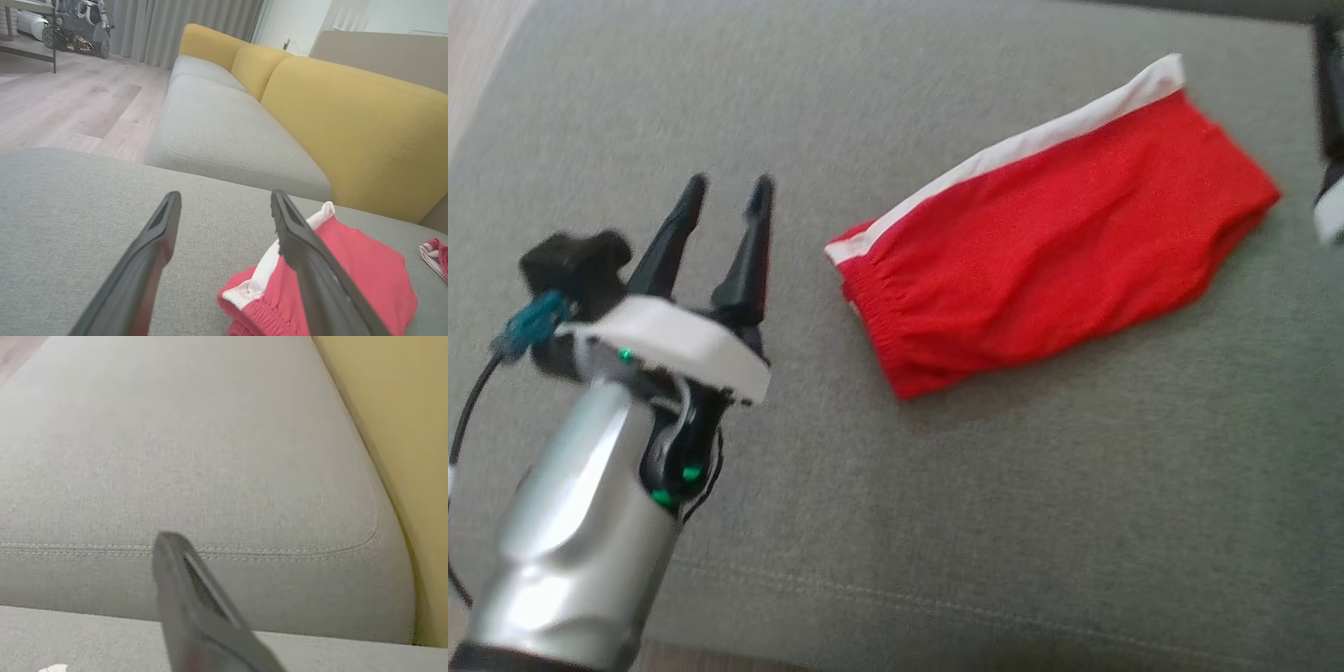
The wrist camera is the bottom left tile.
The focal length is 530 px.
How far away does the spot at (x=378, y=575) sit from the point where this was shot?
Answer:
537 mm
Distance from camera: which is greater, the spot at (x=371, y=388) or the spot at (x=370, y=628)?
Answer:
the spot at (x=371, y=388)
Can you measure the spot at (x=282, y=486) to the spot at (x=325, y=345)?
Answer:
539 mm
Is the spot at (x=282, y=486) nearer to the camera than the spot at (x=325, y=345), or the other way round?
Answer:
the spot at (x=282, y=486)
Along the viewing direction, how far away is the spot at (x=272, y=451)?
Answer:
622 mm
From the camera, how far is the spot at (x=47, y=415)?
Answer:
703 mm
